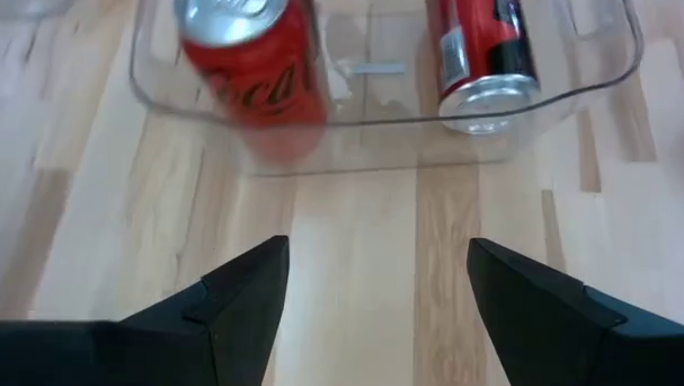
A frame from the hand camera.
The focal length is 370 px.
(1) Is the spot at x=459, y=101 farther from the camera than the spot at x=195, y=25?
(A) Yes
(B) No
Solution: A
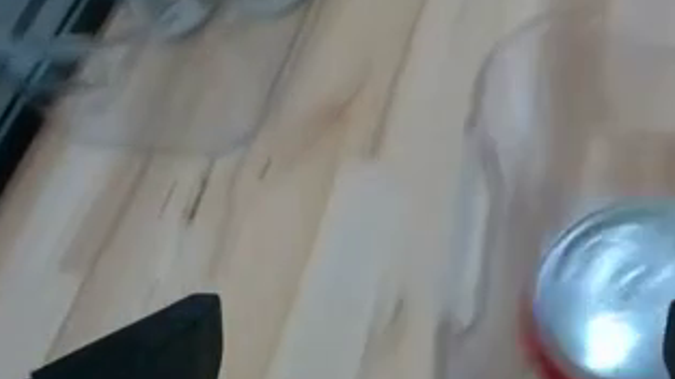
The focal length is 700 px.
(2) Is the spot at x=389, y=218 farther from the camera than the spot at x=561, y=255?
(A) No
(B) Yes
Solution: B
